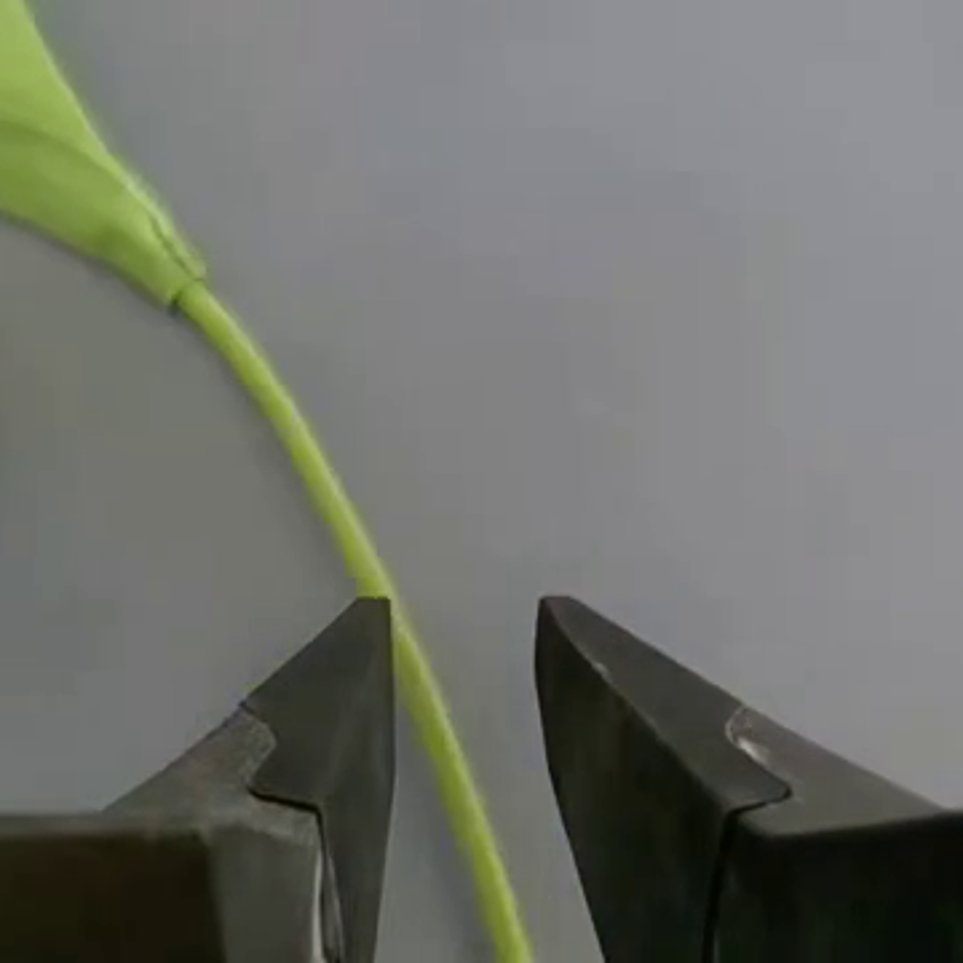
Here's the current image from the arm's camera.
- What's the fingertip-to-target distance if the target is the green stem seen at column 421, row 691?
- About 22 millimeters straight-line.
